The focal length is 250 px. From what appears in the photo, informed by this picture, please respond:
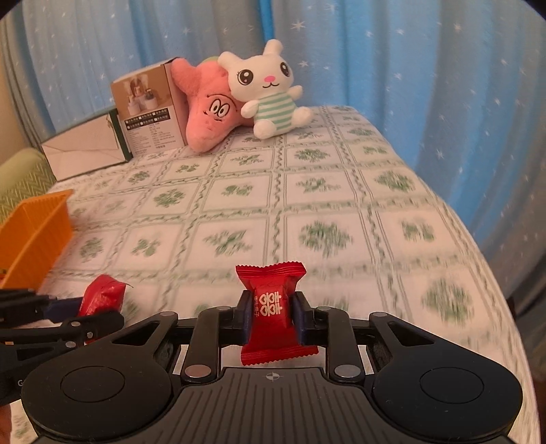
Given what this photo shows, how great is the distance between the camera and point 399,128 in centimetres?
60.8

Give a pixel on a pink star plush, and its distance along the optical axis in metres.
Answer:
[208,109], 0.425 metres

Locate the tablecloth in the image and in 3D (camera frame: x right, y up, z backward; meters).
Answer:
(307,191), at (0.043, 0.054, -0.303)

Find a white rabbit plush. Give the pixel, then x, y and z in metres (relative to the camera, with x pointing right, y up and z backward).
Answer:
(270, 92), at (-0.004, 0.245, -0.387)

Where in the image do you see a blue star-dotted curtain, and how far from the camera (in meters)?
(427,85), 0.492 meters

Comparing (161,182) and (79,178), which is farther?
(79,178)

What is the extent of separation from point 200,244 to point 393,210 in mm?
216

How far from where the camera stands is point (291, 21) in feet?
1.42

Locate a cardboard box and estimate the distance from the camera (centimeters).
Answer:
(150, 109), 42.0 centimeters

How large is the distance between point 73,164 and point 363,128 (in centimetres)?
66.5

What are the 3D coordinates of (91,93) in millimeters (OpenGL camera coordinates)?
(-732, 581, -720)

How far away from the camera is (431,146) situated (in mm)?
595

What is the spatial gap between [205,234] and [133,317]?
0.12 meters

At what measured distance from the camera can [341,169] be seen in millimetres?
333

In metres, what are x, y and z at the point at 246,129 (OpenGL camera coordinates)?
(-0.053, 0.221, -0.494)

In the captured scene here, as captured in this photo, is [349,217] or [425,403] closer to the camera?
[425,403]

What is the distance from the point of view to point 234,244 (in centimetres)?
25.7

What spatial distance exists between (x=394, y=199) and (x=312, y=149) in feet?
0.55

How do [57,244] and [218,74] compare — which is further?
[218,74]

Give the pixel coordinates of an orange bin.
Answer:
(38,225)

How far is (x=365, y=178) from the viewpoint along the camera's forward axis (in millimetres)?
311

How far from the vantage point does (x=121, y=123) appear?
0.43 metres

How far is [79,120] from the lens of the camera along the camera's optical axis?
1.462ft
